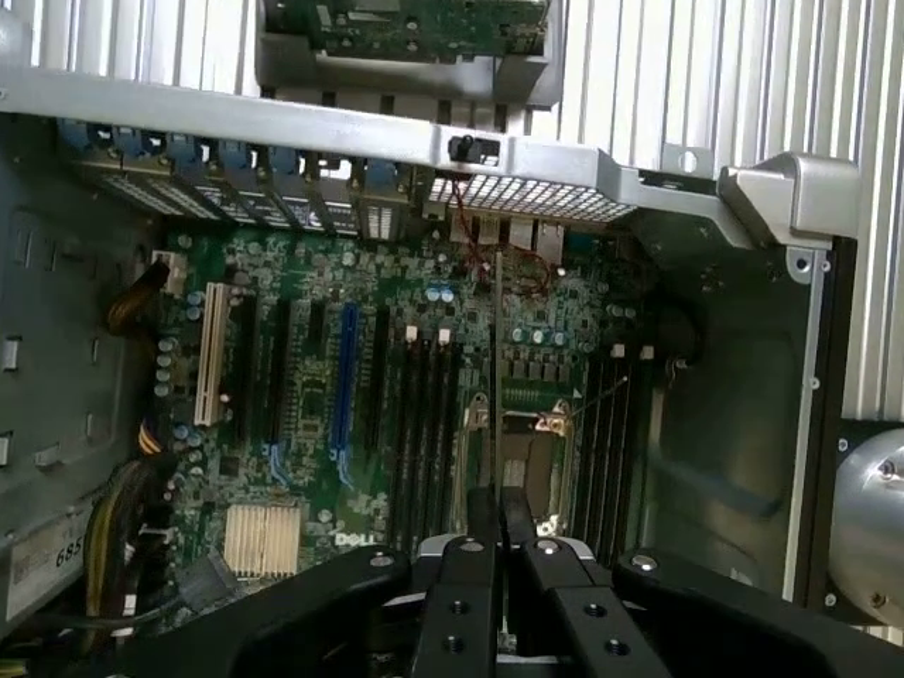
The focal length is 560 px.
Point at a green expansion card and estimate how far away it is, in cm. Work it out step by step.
Location: (444, 31)
Edge pixels: (276, 31), (544, 31)
Size in the image = 544 - 276 = 268 px
Physical size ~ 15.9 cm
Depth = focal length * physical size / size in the image = 560 * 15.9 / 268 = 33.2 cm
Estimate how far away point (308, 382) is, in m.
0.35
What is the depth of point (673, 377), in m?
0.36
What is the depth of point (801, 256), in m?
0.23
